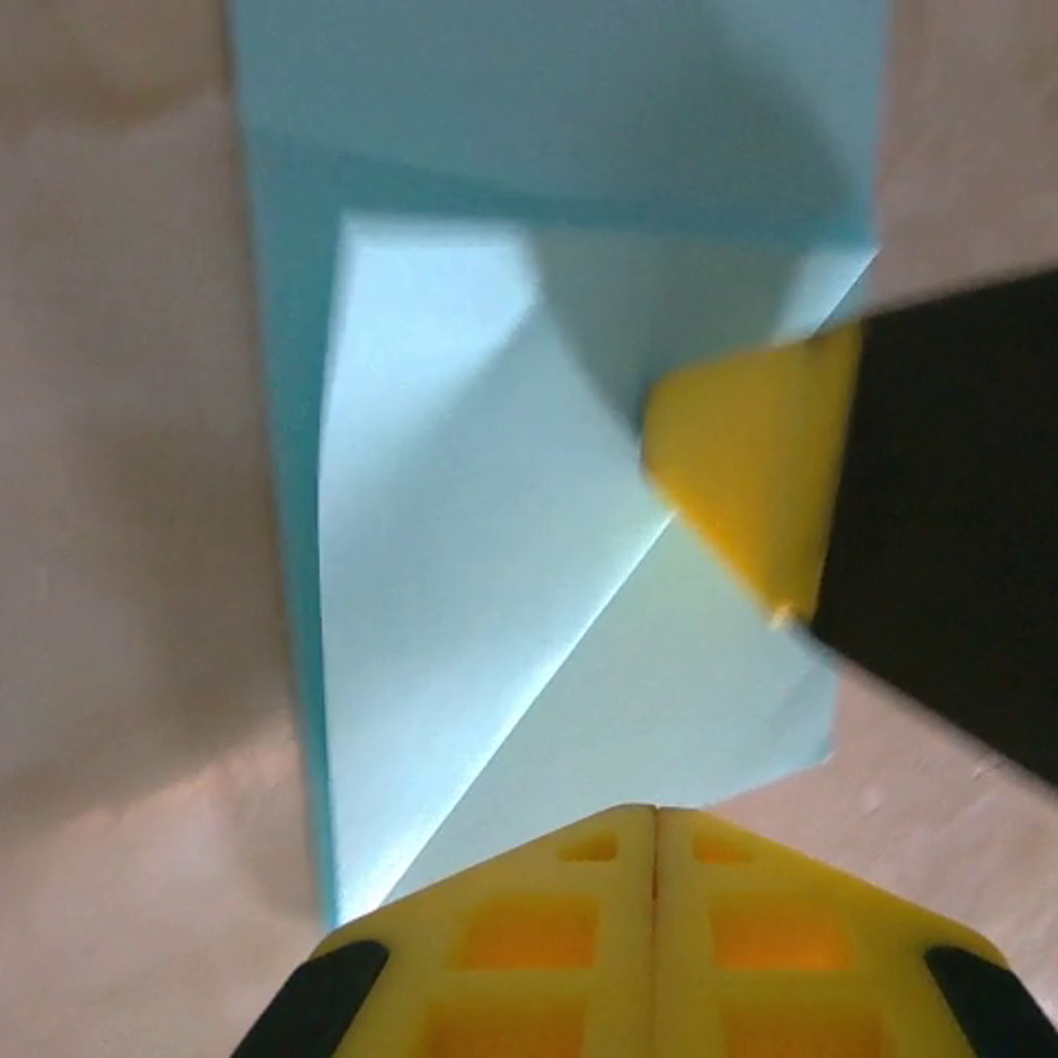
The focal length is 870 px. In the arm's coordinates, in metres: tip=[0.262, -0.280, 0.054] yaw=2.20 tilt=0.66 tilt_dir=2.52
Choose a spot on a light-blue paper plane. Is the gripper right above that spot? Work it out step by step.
Light-blue paper plane: at (527, 208)
Going straight down, the gripper lands at: (488, 715)
Offset right in the image: about 0.009 m
Offset up in the image: about 0.070 m
Image right, in the arm's axes = (cos(yaw), sin(yaw)) = (cos(2.20), sin(2.20)) = (-0.589, 0.808)
Image up, in the arm's axes = (-sin(yaw), cos(yaw)) = (-0.808, -0.589)
Move = offset right * image right + offset up * image up = 0.009 * (-0.589, 0.808) + 0.070 * (-0.808, -0.589) = (-0.062, -0.034) m
New position = tip + move = (0.262, -0.280) + (-0.062, -0.034) = (0.200, -0.314) m
Length of the move = sqrt((-0.062)^2 + (-0.034)^2) = 0.071 m
Lined up (within 0.02 m)? 0.071 >= 0.02, so no
